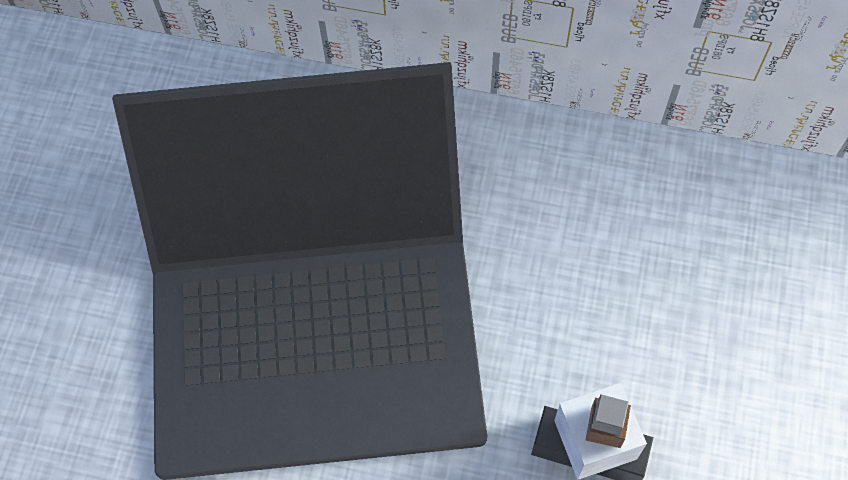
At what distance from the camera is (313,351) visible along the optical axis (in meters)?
1.188

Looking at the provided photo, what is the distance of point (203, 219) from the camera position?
1.197 meters

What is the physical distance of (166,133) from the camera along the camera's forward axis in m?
1.144

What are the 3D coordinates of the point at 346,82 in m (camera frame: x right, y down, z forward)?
(-0.075, -0.152, 1.131)

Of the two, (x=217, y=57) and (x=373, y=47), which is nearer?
(x=217, y=57)

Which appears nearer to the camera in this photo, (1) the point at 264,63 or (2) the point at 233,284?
(2) the point at 233,284

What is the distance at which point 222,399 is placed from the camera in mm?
1169

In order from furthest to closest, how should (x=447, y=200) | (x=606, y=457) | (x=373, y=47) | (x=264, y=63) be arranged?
(x=373, y=47) → (x=264, y=63) → (x=447, y=200) → (x=606, y=457)

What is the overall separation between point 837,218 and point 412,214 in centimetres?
45.5

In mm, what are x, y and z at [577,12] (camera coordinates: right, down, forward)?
(169, -250, 1290)

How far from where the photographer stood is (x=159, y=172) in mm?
1166

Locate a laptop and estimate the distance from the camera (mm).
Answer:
(305, 270), 1224 mm

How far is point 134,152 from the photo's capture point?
115.2cm

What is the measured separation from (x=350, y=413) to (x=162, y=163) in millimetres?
310

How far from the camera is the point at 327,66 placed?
52.71 inches

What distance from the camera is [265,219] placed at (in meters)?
1.202

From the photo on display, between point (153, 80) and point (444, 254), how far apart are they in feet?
1.308

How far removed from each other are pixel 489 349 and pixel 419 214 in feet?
0.513
